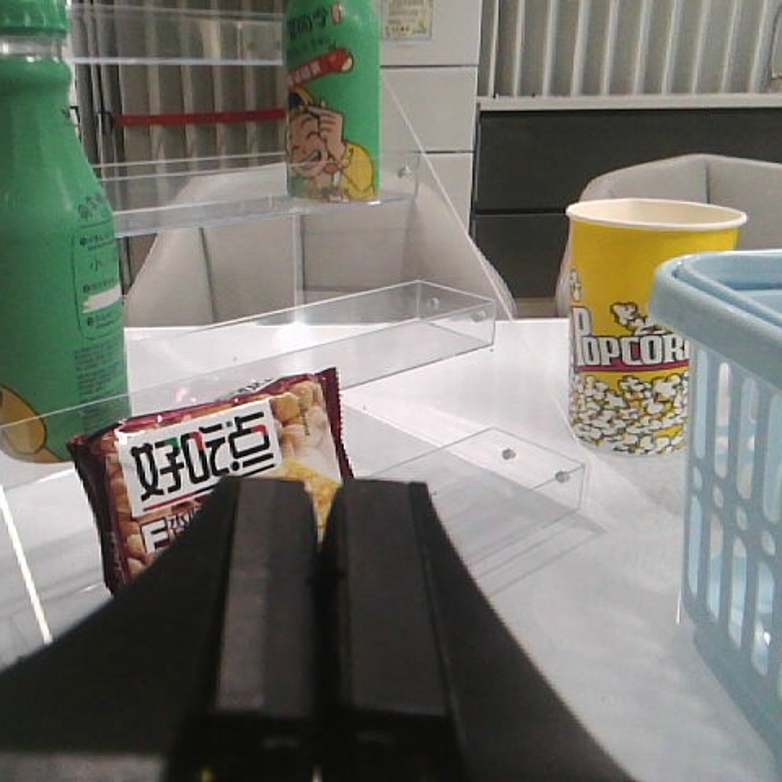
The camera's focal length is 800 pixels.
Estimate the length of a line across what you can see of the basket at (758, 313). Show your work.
True size ≈ 21.2 cm
Edge pixels: (746, 253), (746, 714)
Size in pixels = 714 − 253 = 461 px
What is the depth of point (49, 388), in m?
0.362
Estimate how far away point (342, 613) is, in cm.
8.2
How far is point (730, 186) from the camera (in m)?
1.126
